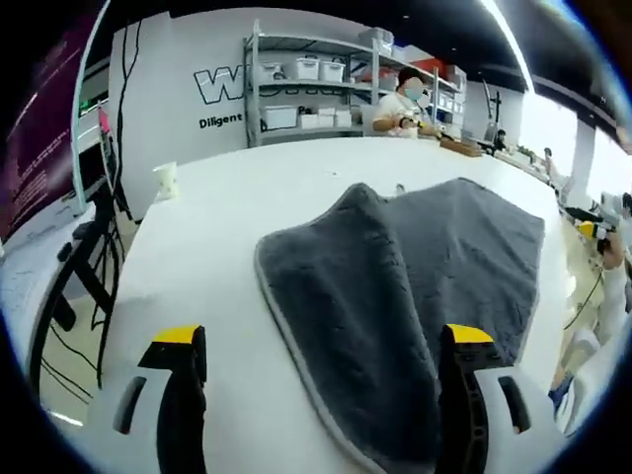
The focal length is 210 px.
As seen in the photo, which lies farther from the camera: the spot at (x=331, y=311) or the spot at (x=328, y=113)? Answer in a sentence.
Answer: The spot at (x=328, y=113) is further away.
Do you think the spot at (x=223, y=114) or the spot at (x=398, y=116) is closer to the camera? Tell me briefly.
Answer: The spot at (x=398, y=116), it seems.
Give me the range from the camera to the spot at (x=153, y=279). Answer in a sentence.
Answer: I'd estimate 0.21 m.
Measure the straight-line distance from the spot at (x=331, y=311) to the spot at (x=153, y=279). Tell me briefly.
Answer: Roughly 0.24 m in a straight line.
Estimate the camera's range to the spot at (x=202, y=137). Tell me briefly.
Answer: About 2.07 m.
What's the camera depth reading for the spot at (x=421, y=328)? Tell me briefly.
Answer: About 0.15 m from the camera.
